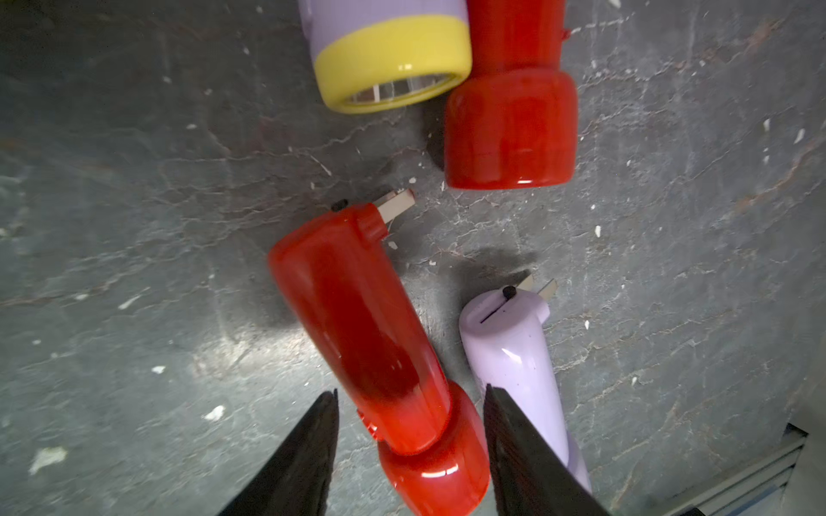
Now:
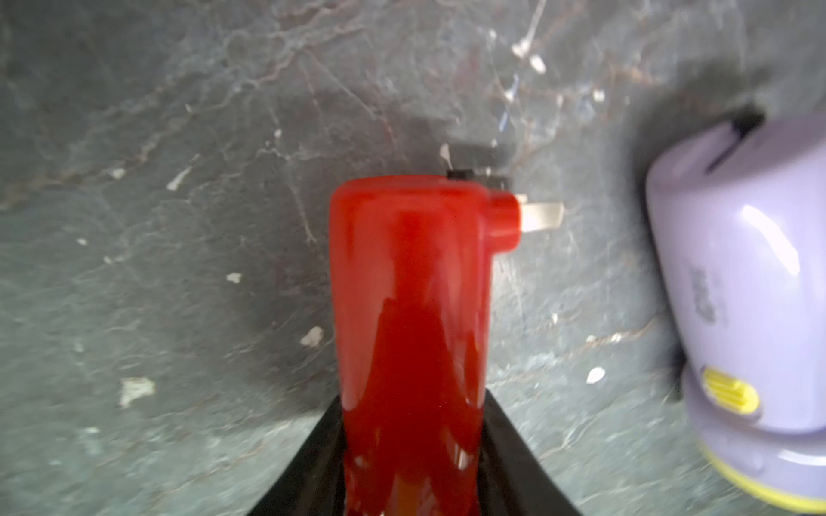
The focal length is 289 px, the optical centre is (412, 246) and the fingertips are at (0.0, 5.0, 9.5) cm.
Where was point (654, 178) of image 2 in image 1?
[463, 316]
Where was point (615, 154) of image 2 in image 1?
[445, 295]
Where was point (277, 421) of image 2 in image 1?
[173, 483]
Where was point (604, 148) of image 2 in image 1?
[437, 292]
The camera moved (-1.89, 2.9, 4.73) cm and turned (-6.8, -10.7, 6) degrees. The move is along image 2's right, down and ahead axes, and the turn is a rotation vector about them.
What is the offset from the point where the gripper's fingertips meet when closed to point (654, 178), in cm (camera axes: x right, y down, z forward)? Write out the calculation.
Same point in image 1: (463, 316)
Lens distortion: small
Corrected for the turn = (463, 316) rotated by (6.8, 10.7, -6) degrees = (525, 275)
Shift in x = 525 - 654 = -129 px
Pixels from centre = 525 - 412 = 113 px
Depth = (focal length · move right - pixels from centre · move ahead) / shift = (289 · (-1.89) - 113 · 4.73) / (-129) = (-546.21 - 534.49) / (-129) = -1080.7 / (-129) = 8.4 cm
Right of the camera ≈ 7.0 cm
Down from the camera ≈ -1.8 cm
From the fingertips = (right, down, depth) - fingertips = (7.0, -1.8, 8.4) - (0.0, 5.0, 9.5) = (7.0, -6.8, -1.1) cm
If I closed now, would that point be between the fingertips? no
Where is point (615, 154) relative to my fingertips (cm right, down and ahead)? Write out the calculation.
Same point in image 1: (445, 295)
Lens distortion: small
Corrected for the turn = (445, 295) rotated by (6.8, 10.7, -6) degrees = (504, 255)
Shift in x = 504 - 615 = -111 px
Pixels from centre = 504 - 412 = 92 px
Depth = (focal length · move right - pixels from centre · move ahead) / shift = (289 · (-1.89) - 92 · 4.73) / (-111) = (-546.21 - 435.16) / (-111) = -981.37 / (-111) = 8.8 cm
Right of the camera ≈ 6.2 cm
Down from the camera ≈ -2.6 cm
From the fingertips = (right, down, depth) - fingertips = (6.2, -2.6, 8.8) - (0.0, 5.0, 9.5) = (6.2, -7.6, -0.7) cm
If I closed now, would that point be between the fingertips? no
